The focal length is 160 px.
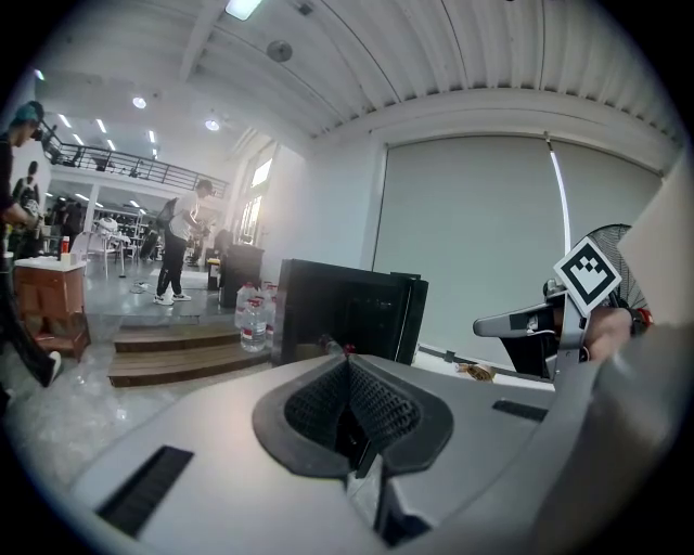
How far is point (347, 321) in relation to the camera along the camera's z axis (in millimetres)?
826

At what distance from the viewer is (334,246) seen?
1929 millimetres

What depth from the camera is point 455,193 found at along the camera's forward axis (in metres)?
1.376

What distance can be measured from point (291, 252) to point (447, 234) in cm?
208.6

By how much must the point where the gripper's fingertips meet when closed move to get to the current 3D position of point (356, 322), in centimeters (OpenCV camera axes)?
(3.2, 17.1, 64.0)

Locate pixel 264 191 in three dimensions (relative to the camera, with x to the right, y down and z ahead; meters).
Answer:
(-2.000, -2.002, 3.447)

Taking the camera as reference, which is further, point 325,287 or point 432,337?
point 432,337

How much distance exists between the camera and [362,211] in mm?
1742

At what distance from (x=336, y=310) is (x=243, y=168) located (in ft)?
18.792

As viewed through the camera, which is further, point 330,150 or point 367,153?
point 330,150

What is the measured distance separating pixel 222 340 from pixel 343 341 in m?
1.551

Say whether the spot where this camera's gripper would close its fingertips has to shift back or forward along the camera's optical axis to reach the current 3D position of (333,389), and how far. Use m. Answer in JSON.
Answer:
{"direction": "back", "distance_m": 0.020}

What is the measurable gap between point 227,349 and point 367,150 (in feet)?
9.218

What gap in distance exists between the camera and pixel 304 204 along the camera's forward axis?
236.3 centimetres

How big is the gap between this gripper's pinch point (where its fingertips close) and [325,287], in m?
0.664

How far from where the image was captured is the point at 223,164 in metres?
3.622

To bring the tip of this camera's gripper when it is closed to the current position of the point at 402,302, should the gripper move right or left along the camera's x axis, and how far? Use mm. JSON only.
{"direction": "right", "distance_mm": 183}

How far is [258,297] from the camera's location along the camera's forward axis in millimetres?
1718

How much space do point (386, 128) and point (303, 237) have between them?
1.841 metres

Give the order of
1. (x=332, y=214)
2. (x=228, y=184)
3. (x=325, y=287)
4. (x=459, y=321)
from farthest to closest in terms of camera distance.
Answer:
(x=228, y=184)
(x=332, y=214)
(x=459, y=321)
(x=325, y=287)

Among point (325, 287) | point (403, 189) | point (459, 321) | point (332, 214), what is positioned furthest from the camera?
point (332, 214)

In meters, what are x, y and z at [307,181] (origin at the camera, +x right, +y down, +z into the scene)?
(-0.640, -1.489, 2.380)

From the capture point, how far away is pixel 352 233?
70.73 inches

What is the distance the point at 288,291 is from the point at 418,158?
6.897ft

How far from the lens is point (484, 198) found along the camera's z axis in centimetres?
121.5

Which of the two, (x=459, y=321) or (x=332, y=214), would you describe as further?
(x=332, y=214)

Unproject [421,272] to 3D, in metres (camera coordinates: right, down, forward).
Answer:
(0.738, -0.021, 1.566)
